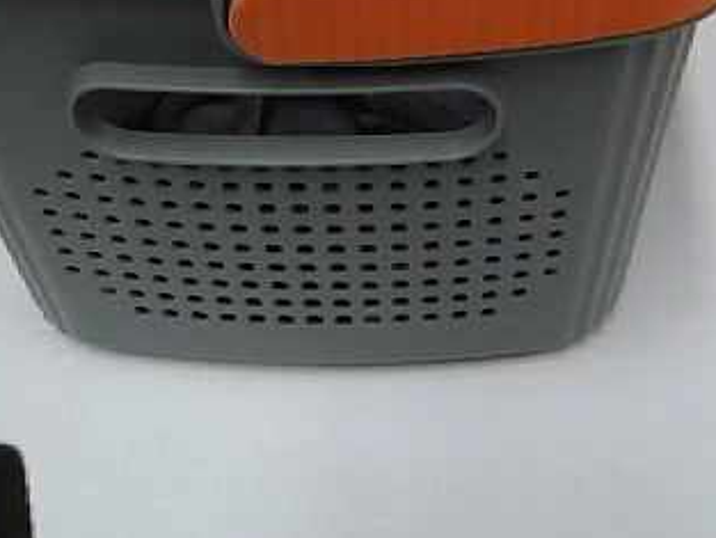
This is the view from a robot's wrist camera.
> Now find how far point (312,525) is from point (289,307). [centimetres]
7.5 cm.
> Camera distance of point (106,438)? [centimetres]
41.9 cm.
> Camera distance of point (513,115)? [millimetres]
318 mm.
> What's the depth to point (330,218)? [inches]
14.0 in.
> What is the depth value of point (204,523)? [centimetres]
39.6 cm.
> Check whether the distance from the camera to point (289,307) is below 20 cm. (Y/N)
N.
